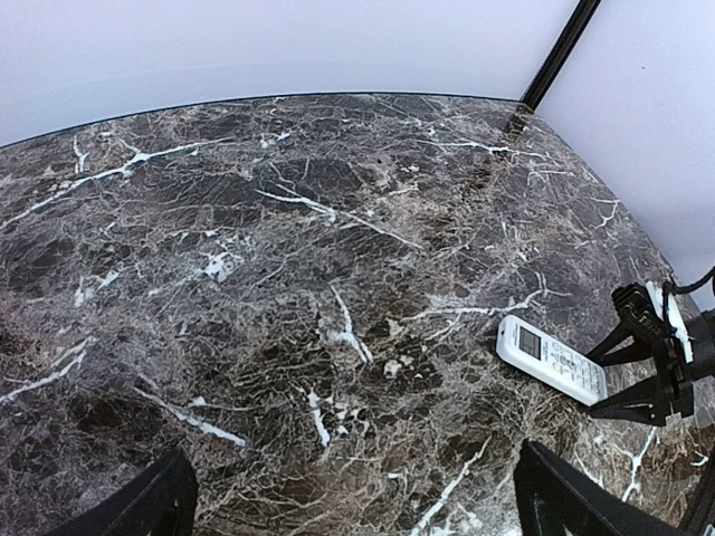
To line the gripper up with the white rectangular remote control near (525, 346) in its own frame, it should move 15.0 cm right and 9.7 cm down.
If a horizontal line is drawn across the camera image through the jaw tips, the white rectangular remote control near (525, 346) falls above it.
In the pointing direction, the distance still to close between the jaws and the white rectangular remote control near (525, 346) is 18.8 cm.
